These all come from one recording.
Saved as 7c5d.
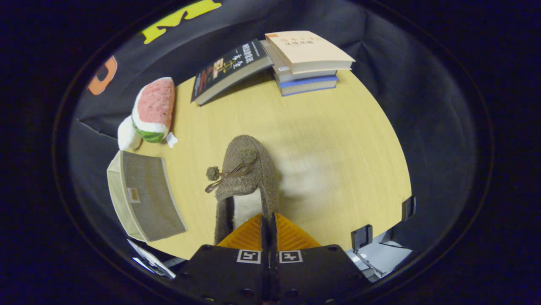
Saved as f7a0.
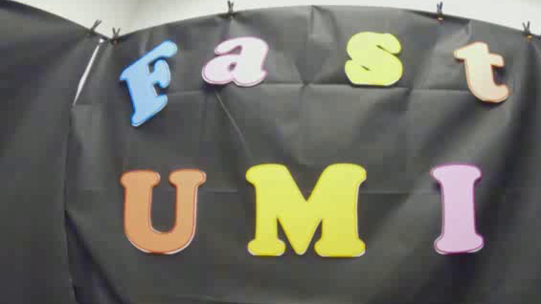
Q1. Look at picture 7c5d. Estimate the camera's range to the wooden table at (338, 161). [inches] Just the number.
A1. 11

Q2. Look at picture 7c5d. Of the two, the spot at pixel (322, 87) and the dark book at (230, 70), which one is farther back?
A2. spot at pixel (322, 87)

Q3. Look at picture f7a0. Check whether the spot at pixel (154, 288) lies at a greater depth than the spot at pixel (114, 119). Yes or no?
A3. no

